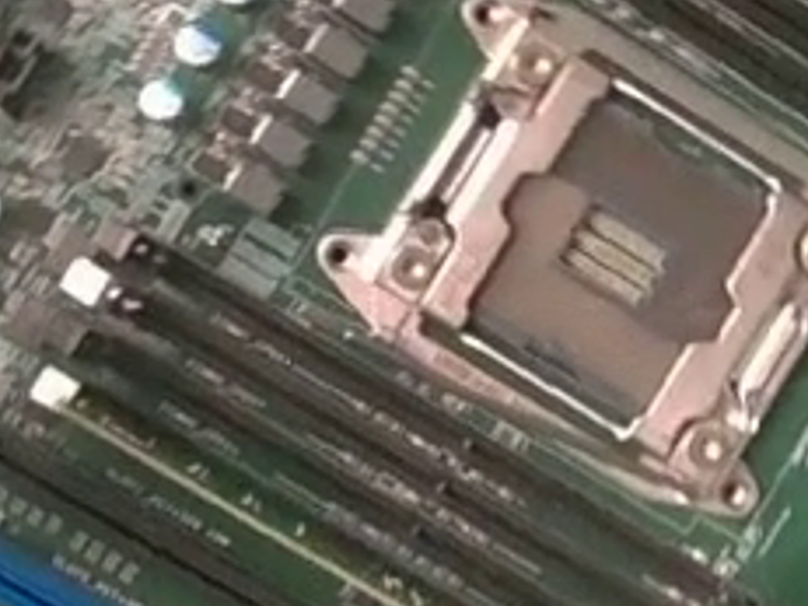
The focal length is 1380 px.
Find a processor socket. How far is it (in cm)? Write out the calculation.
Position in the image: (613, 260)
Endpoints: (436, 151), (793, 365)
Span in the image = √((793 - 436)² + (365 - 151)²) = 416 px
True span ≈ 8.4 cm
Depth = focal length × true span / span in the image = 1380 × 8.4 / 416 = 27.9 cm
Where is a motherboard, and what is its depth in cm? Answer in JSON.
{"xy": [424, 229], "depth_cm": 27.3}
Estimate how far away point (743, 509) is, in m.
0.281
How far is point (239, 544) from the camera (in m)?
0.276
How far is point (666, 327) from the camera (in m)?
0.276
